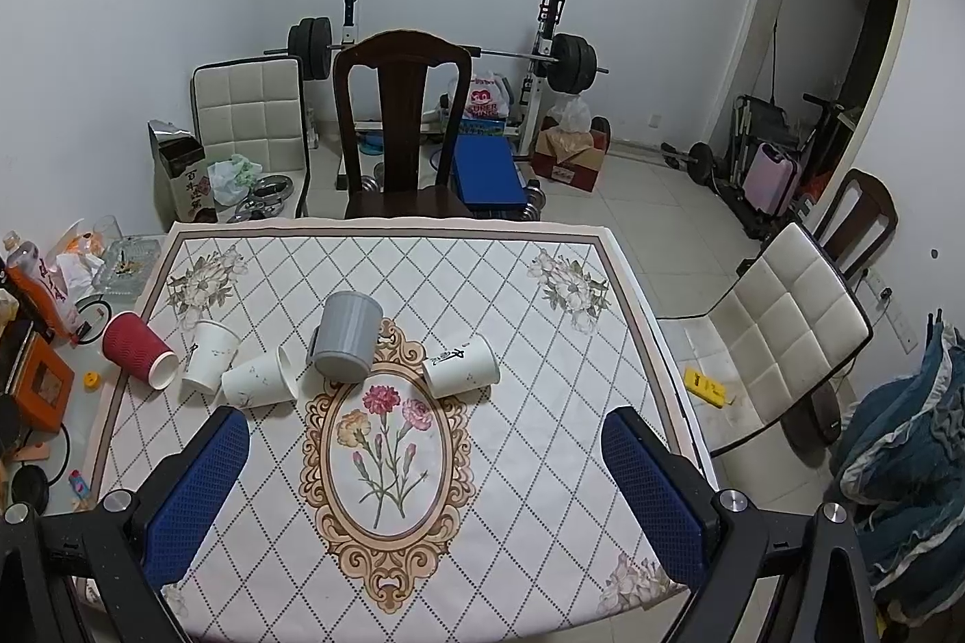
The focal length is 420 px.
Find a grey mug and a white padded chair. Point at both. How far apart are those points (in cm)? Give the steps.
Grey mug: at (348, 338), depth ≈ 51.4 cm
White padded chair: at (778, 331), depth ≈ 79.9 cm
Difference across the image ≈ 100.7 cm
Depth difference = 79.9 - 51.4 = 28.5 cm
Straight-line distance = sqrt(difference across the image^2 + depth difference^2) = sqrt(100.7^2 + 28.5^2) = 104.7 cm
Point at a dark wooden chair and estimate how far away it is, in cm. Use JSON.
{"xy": [402, 126], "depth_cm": 123.1}
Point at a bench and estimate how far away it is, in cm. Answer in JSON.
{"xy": [489, 172], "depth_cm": 177.7}
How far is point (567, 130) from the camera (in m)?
2.018
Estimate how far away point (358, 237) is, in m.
0.749
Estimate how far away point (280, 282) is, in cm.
66.4
